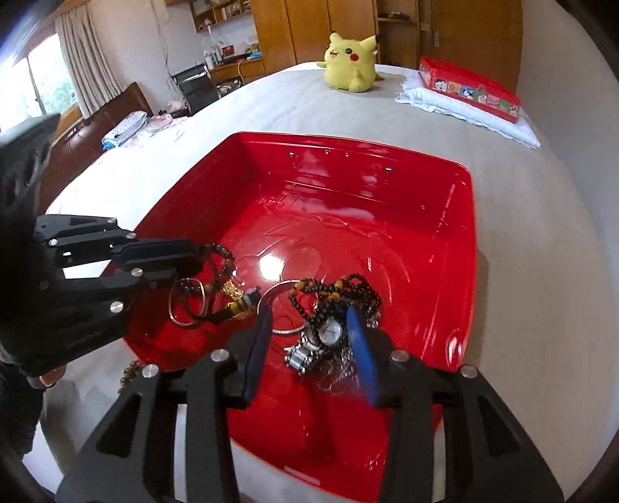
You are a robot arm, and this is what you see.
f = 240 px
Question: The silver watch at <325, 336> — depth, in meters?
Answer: ~0.154 meters

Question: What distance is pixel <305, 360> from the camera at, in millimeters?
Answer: ~137 millimeters

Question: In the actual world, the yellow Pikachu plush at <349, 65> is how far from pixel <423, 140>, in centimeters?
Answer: ~27.2 centimeters

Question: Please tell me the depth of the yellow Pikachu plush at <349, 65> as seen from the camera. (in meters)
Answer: ~0.398 meters

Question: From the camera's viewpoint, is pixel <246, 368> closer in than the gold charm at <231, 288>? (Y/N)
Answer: Y

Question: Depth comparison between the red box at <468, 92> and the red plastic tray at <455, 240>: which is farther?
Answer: The red box

